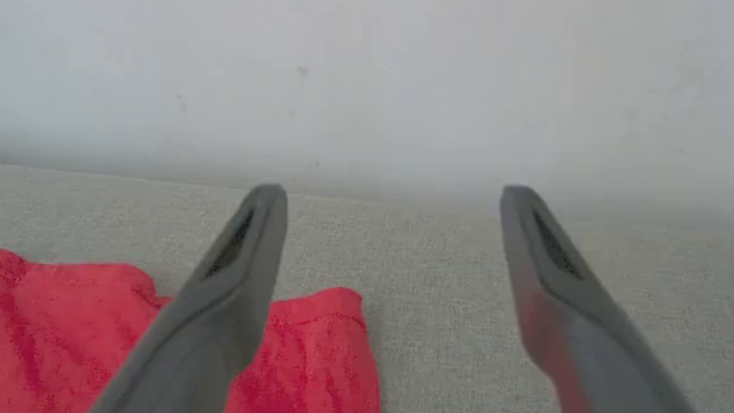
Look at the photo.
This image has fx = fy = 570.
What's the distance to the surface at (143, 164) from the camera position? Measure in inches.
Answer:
23.9
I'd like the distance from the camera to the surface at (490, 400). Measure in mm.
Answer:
310
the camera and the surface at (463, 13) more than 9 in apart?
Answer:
yes
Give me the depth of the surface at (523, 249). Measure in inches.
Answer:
3.6
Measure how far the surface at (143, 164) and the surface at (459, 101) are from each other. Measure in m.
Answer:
0.346
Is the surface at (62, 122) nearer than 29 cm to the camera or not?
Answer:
no
